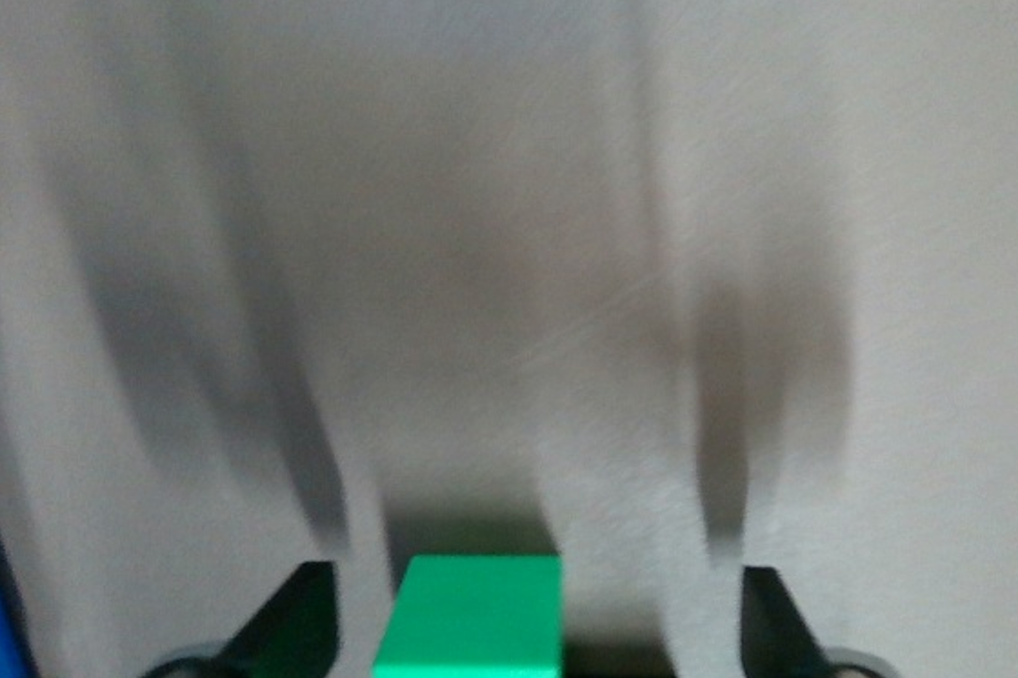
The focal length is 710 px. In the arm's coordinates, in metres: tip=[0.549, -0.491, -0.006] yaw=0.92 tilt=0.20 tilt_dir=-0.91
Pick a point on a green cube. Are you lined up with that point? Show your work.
Green cube: pixel (468, 664)
Going straight down, the gripper lands at: (541, 612)
Gap right in the image ≈ -0.009 m
Gap up in the image ≈ 0.016 m (as if seen from straight overhead; perspective puts the point's pixel below the landing spot)
Image right, in the arm's axes = (cos(yaw), sin(yaw)) = (cos(0.92), sin(0.92)) = (0.606, 0.796)
Image up, in the arm's axes = (-sin(yaw), cos(yaw)) = (-0.796, 0.606)
Move = gap right * image right + gap up * image up = -0.009 * (0.606, 0.796) + 0.016 * (-0.796, 0.606) = (-0.018, 0.003) m
Target = tip + move = (0.549, -0.491) + (-0.018, 0.003) = (0.531, -0.488) m
Distance to move = sqrt((-0.018)^2 + 0.003^2) = 0.018 m
Lined up (within 0.02 m)? 0.018 < 0.02, so yes
